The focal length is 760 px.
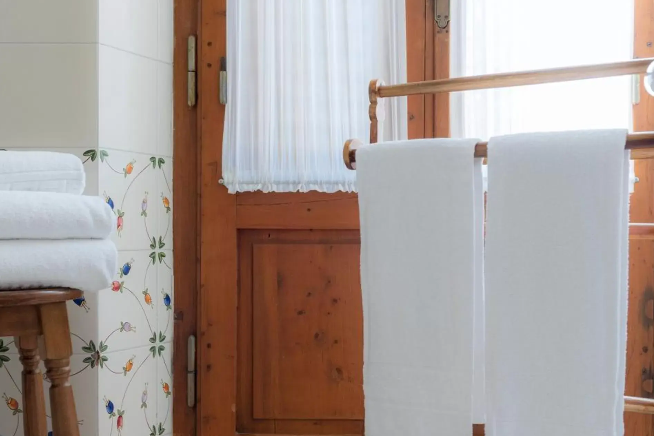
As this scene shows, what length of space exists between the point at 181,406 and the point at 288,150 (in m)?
0.66

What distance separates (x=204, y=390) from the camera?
5.76 ft

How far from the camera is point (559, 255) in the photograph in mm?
1250

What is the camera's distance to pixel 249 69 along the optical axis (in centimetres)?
176

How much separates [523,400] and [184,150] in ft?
3.15

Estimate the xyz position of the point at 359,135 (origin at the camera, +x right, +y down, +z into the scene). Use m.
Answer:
(0.07, -0.19, 1.76)

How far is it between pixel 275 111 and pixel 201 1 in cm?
32

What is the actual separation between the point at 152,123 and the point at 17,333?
2.16 ft

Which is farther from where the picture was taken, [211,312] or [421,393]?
[211,312]

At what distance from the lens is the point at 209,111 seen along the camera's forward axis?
1.77 metres

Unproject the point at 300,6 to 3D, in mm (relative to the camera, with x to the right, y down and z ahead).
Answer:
(-62, -479, 1757)

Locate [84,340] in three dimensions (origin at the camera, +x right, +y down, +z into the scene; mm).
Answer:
(-505, 255, 1538)

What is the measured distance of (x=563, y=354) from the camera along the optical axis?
4.08 ft

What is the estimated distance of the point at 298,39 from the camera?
69.1 inches

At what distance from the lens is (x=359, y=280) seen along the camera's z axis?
5.85 feet

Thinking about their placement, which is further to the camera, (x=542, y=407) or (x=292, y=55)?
(x=292, y=55)

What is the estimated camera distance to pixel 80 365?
153cm

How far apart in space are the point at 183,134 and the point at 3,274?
2.40 feet

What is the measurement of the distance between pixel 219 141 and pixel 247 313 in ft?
1.35

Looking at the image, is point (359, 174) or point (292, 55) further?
point (292, 55)

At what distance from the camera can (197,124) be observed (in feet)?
5.88
